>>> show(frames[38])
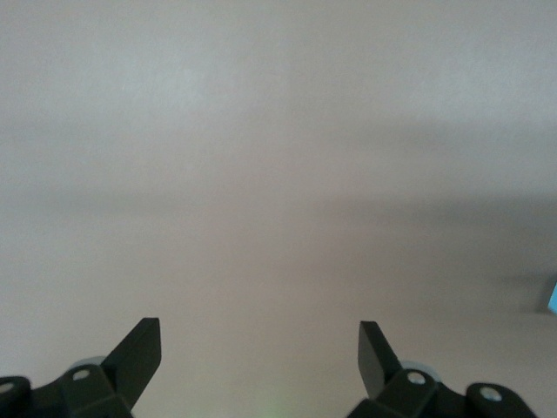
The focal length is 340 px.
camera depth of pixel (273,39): 422 millimetres
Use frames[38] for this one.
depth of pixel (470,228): 479 millimetres
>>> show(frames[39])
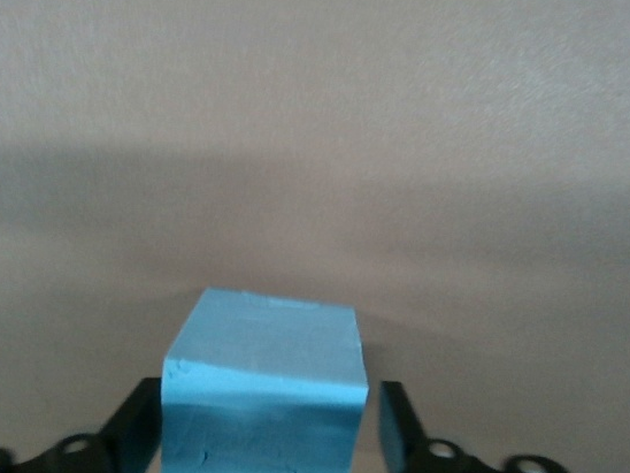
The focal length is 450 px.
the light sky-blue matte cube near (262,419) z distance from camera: 126 millimetres
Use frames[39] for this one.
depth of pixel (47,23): 144 millimetres
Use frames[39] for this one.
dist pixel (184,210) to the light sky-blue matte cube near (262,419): 77 millimetres
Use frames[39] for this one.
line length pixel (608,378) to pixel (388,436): 94 millimetres
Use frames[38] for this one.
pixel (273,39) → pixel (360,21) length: 109 millimetres
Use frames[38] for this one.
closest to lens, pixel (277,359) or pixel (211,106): Pixel (211,106)
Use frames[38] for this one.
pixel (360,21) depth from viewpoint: 410 millimetres
